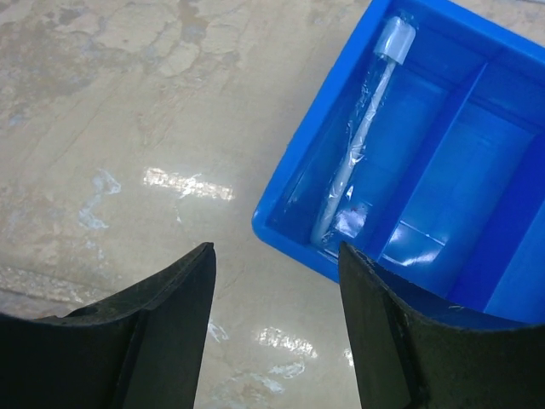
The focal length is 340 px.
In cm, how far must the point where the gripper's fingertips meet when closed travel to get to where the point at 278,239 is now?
7.3

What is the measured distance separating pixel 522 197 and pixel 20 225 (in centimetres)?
44.9

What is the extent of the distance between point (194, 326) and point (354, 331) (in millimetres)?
55

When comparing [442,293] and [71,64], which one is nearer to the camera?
[442,293]

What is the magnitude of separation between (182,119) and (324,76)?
13.8 cm

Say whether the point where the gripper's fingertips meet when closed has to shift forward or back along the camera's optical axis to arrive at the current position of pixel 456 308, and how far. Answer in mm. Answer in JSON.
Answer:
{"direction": "back", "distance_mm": 74}

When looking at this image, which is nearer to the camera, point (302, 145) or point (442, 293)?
point (302, 145)

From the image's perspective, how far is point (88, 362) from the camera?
5.3 centimetres

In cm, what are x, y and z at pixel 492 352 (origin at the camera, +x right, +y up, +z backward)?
(3.0, -2.0, -4.6)

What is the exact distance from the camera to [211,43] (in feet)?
1.034

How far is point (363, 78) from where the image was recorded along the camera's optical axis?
24.9 centimetres

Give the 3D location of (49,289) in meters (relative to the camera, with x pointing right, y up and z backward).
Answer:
(-0.220, -0.076, -0.317)

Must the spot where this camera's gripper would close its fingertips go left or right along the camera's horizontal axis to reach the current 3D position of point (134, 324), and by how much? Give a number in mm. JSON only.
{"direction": "left", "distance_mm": 27}

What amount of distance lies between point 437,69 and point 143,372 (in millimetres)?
299

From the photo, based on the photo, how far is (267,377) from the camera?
0.303m

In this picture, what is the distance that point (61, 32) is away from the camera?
324mm

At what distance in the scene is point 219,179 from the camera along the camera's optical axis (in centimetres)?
31.1

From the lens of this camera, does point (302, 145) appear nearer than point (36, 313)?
Yes

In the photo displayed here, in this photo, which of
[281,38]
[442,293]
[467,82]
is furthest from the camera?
[281,38]

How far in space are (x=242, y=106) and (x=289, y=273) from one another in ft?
0.526

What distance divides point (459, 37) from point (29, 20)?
0.390 metres

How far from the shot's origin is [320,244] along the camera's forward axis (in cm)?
29.1

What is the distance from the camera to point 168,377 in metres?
0.085

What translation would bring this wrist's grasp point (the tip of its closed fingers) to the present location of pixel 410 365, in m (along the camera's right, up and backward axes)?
(0.028, -0.014, 0.082)

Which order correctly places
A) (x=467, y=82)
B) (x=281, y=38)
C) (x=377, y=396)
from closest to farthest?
(x=377, y=396)
(x=467, y=82)
(x=281, y=38)

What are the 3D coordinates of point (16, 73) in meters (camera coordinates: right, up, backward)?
(-0.259, 0.134, -0.326)

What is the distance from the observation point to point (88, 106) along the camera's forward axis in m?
0.321
